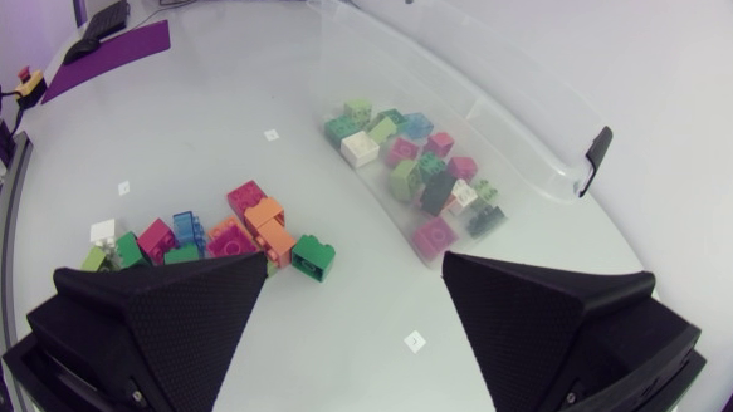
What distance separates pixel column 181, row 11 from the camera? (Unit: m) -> That's 0.558 meters.
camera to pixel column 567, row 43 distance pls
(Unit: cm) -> 36.7 centimeters.
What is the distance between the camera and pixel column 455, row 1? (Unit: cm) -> Around 51.0 centimeters.
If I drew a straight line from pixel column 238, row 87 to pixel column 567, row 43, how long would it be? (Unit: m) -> It's about 0.586 meters.
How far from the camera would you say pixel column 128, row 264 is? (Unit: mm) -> Approximately 174 millimeters.
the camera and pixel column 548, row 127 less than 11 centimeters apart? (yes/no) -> no
